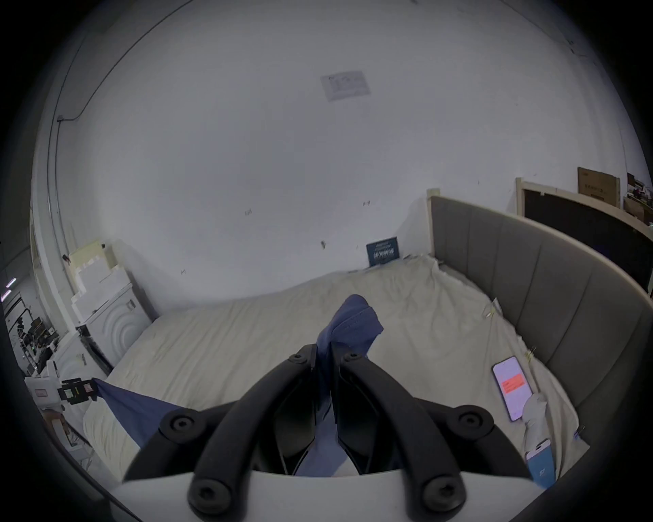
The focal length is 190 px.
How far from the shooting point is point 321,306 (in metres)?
0.809

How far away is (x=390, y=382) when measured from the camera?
0.211ft

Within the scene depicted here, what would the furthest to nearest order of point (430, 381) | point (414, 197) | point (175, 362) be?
point (414, 197), point (175, 362), point (430, 381)

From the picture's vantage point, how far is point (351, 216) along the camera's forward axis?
96.8 centimetres

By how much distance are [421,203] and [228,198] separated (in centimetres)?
104.2

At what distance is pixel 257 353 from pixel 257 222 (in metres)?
0.657

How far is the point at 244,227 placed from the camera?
98.7 cm

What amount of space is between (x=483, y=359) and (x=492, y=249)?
32.3 centimetres

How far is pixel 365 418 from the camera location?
0.060 m

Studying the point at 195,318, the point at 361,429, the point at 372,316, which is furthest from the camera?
the point at 195,318

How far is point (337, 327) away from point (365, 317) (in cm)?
2.1

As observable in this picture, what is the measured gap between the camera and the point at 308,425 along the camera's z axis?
0.247 feet

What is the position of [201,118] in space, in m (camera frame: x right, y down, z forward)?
(-0.702, -0.799, 0.731)

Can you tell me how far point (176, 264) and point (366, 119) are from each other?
145.5 cm

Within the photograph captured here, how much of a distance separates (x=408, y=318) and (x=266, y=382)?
0.617 metres

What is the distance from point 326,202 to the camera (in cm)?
94.1

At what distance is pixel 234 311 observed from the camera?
961 mm

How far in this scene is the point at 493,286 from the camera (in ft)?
1.511

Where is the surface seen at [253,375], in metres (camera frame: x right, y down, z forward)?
(-0.240, 0.372, 0.535)

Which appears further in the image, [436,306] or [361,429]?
[436,306]

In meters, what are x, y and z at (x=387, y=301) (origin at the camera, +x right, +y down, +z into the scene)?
(0.235, 0.153, 0.710)

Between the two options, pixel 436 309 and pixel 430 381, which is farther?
pixel 436 309
